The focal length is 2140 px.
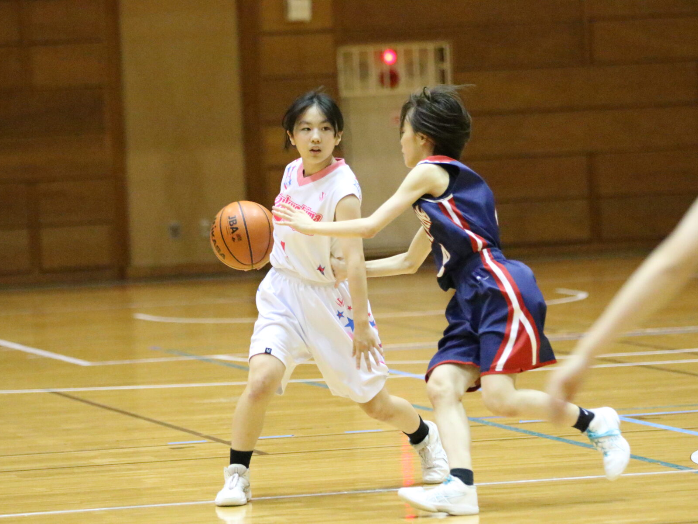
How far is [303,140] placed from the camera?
666 centimetres

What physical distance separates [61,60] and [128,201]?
167 centimetres

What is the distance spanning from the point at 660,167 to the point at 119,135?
6087mm

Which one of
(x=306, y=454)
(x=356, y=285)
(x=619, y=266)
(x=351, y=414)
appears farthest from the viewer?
(x=619, y=266)

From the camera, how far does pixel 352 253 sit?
6324 millimetres

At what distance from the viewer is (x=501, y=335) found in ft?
19.2

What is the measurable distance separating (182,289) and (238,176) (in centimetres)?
258

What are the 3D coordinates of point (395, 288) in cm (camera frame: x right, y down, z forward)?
(43, 25, 1967)

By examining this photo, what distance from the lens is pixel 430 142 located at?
20.7ft

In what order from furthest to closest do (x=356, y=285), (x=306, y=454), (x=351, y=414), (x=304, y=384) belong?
(x=304, y=384), (x=351, y=414), (x=306, y=454), (x=356, y=285)

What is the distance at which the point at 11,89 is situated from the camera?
73.1ft

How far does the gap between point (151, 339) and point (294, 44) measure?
898 centimetres

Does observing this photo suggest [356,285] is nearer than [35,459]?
Yes

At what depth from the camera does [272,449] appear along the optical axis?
7844 millimetres

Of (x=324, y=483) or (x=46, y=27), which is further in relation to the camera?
(x=46, y=27)

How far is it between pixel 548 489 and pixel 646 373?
13.3 ft

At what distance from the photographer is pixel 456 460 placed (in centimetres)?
582

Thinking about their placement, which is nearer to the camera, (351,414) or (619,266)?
(351,414)

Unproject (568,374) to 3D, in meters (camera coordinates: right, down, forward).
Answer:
(0.28, 0.14, 2.73)

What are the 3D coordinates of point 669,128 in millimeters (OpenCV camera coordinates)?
(3587, -1497, 24003)

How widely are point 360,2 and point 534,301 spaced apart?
677 inches

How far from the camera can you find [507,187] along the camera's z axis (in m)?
23.6

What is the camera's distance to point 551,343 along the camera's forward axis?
40.5 feet
